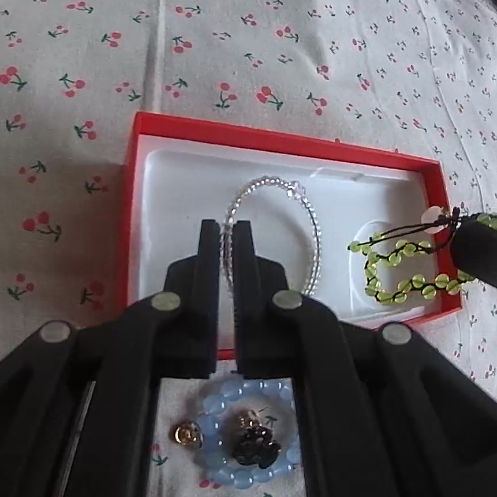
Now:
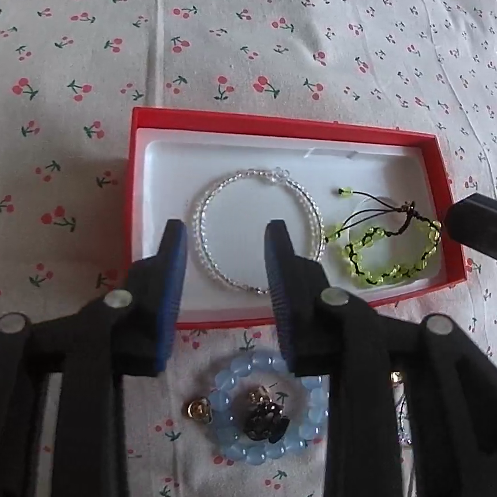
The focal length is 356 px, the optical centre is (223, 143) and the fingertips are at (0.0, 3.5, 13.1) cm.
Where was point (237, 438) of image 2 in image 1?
[225, 463]
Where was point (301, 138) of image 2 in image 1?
[308, 156]
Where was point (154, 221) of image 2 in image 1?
[151, 235]
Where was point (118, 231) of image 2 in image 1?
[108, 243]
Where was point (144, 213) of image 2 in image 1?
[142, 227]
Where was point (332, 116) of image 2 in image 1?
[333, 133]
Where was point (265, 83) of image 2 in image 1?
[268, 93]
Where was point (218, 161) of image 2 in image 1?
[220, 176]
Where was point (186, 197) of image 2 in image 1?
[186, 212]
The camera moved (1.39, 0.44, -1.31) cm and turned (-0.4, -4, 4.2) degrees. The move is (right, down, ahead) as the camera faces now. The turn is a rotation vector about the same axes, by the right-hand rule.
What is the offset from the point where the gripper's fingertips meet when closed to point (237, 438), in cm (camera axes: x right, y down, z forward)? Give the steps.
Same point in image 1: (225, 463)
Lens distortion: too large to triangulate
Estimated depth ≈ 13.7 cm
Right of the camera ≈ 0.7 cm
Down from the camera ≈ 15.3 cm
Offset = (right, down, depth) − fingertips = (0.7, 15.3, 13.7) − (0.0, 3.5, 13.1) = (0.7, 11.8, 0.6) cm
Between the fingers? no
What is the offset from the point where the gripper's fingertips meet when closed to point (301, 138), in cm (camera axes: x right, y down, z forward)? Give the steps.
Same point in image 1: (308, 156)
Lens distortion: small
Corrected for the turn = (308, 156) rotated by (0.4, 4, -4.2) degrees = (335, 146)
Disparity in x = 335 − 301 = 34 px
Pixels from centre = 335 − 223 = 112 px
Depth = (focal length × move right − pixels from centre × move ahead) / disparity = (356 × 1.39 − 112 × (-1.31)) / 34 = (494.84 − (-146.72)) / 34 = 641.56 / 34 = 18.9 cm
Right of the camera = (x − centre x) × depth / focal length = (301 − 223) × 18.9 / 356 = 4.1 cm
Down from the camera = (y − centre y) × depth / focal length = (138 − 143) × 18.9 / 356 = -0.3 cm
Offset = (right, down, depth) − fingertips = (4.1, -0.3, 18.9) − (0.0, 3.5, 13.1) = (4.1, -3.8, 5.8) cm
Between the fingers? no
